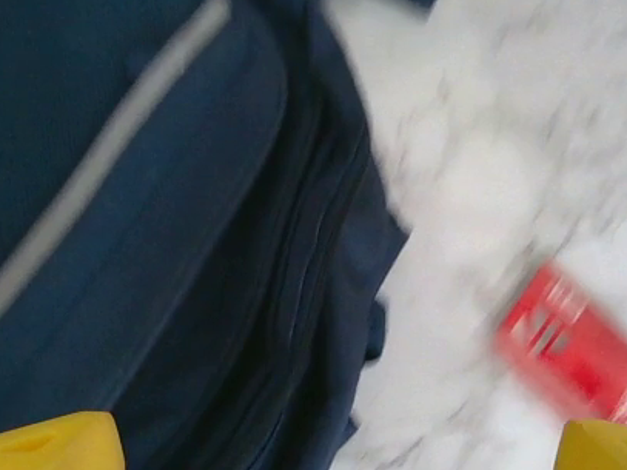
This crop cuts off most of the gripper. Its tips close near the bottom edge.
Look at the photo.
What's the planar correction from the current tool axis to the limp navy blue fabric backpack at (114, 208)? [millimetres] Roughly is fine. left: 86, down: 22
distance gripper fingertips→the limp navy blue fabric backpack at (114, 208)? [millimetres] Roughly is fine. 164
